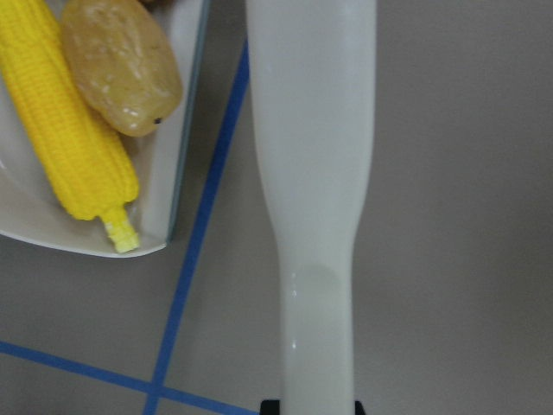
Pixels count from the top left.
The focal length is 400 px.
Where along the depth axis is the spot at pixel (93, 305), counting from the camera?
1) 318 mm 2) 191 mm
1

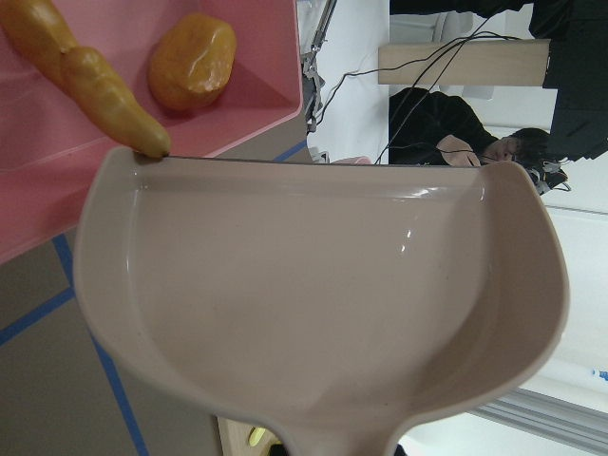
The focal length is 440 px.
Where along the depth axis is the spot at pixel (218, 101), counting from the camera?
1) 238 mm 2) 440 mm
2

